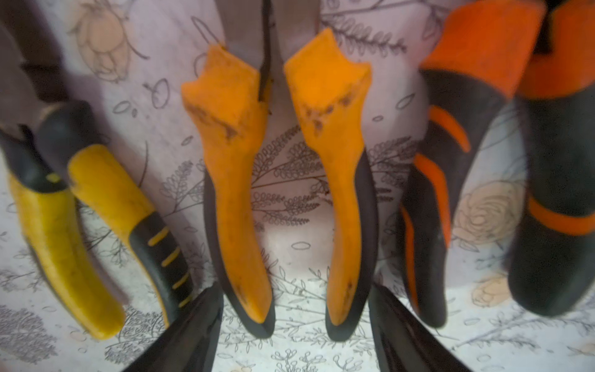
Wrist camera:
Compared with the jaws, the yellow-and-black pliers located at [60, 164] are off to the left.
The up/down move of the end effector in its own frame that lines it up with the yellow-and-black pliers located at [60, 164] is 6.3 centimetres up.
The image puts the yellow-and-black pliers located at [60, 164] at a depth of 6.5 centimetres.
